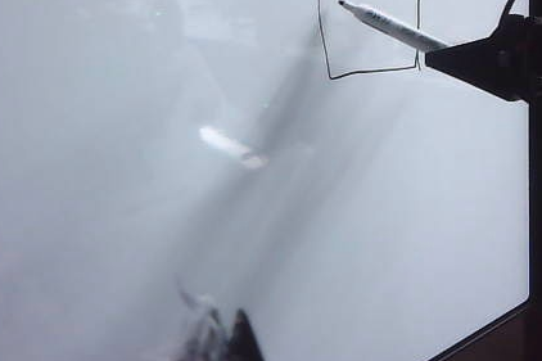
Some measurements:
Sideways adjustment for the marker pen near (391, 26)? Use m. Use a full sentence. -> In the left-right direction, the marker pen near (391, 26) is displaced from the claw by 0.098 m right.
How far past the fingertips, in the pointing direction, is the marker pen near (391, 26)? Use m. Use a full sentence. -> Along the tool axis, the marker pen near (391, 26) sits beyond the tool tip by 0.395 m.
